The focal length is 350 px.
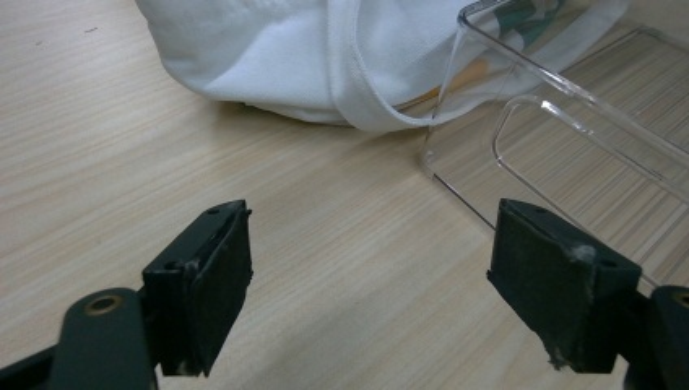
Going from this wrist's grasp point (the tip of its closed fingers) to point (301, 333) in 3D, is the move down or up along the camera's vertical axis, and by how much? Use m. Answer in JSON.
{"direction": "down", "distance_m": 0.046}

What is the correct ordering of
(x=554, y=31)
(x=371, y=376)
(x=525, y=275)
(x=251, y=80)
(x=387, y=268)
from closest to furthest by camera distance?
(x=525, y=275)
(x=371, y=376)
(x=387, y=268)
(x=251, y=80)
(x=554, y=31)

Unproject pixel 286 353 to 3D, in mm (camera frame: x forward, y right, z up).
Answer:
(131, -22, -59)

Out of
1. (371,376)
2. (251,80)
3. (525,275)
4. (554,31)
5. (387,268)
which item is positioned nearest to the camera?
(525,275)

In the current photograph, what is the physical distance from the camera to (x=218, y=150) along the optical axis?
0.627ft

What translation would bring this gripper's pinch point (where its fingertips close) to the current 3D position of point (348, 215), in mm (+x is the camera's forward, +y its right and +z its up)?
(55, -8, -2)

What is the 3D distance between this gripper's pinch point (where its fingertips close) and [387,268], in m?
0.047

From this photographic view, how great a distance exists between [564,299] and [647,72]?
0.276m

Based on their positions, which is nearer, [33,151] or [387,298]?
[387,298]

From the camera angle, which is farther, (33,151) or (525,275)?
(33,151)

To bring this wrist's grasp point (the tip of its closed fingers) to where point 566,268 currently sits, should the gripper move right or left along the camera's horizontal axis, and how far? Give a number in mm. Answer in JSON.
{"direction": "right", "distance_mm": 32}

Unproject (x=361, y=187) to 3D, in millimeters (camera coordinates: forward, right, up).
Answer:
(180, 9, 4)

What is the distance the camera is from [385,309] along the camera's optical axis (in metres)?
0.142

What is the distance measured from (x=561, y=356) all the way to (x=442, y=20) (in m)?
0.150

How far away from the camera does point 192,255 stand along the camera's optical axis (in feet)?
0.224

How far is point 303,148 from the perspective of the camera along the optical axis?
0.194m

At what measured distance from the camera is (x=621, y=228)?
0.167 metres

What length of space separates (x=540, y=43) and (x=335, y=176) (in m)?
0.194

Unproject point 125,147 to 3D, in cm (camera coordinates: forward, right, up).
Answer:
(19.0, -11.9, 2.6)

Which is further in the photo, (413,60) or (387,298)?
(413,60)

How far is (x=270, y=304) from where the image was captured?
5.57 inches

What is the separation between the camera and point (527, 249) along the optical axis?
0.249ft

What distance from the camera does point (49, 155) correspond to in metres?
0.185

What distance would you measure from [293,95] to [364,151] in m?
0.049

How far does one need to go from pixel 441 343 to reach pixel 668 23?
35.0 centimetres

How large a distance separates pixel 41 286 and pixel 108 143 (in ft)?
0.269

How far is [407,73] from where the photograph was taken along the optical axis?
172 mm
